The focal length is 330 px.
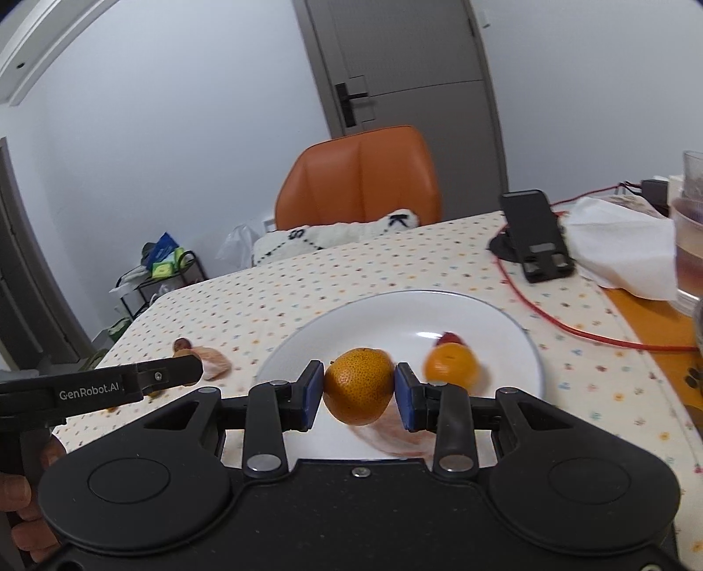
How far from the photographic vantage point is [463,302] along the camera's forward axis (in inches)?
10.36

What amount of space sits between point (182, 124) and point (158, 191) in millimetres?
449

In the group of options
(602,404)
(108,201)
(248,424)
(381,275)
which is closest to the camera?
(248,424)

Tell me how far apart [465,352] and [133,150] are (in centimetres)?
216.9

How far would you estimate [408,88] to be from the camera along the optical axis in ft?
4.651

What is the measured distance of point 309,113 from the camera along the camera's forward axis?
1.496 metres

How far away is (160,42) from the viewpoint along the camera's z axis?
120.4 cm

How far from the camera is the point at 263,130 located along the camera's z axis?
1533 millimetres

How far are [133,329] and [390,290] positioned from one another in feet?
1.522

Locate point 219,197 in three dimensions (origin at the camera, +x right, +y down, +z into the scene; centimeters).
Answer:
(-81.0, -53.2, 171.1)

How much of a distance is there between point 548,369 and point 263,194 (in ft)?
5.725

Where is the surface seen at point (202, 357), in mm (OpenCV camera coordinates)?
(-174, 73, 326)

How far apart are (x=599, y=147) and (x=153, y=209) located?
2277mm

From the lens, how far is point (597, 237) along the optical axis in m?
0.274

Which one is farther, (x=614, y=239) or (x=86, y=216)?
(x=86, y=216)

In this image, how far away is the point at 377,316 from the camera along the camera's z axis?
0.296 m

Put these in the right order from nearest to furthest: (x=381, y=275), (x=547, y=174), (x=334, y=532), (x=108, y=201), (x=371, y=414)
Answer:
(x=334, y=532)
(x=371, y=414)
(x=381, y=275)
(x=547, y=174)
(x=108, y=201)

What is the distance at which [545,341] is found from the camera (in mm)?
246

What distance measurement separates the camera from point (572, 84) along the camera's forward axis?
748 mm

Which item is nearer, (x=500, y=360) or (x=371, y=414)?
(x=371, y=414)

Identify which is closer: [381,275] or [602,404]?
[602,404]

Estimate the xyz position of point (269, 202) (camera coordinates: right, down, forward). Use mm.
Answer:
(-512, -489, 1736)

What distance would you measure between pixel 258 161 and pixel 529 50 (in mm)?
1432
